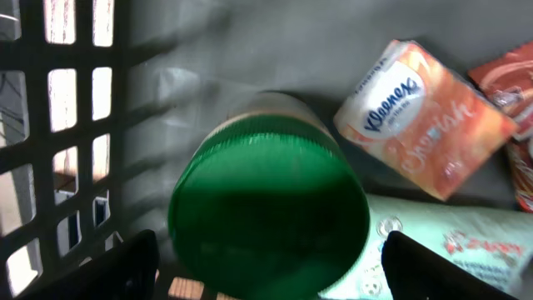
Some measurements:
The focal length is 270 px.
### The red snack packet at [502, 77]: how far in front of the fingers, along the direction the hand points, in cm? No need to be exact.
Around 7 centimeters

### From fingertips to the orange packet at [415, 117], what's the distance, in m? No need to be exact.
Around 0.09 meters

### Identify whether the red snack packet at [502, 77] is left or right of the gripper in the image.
Right

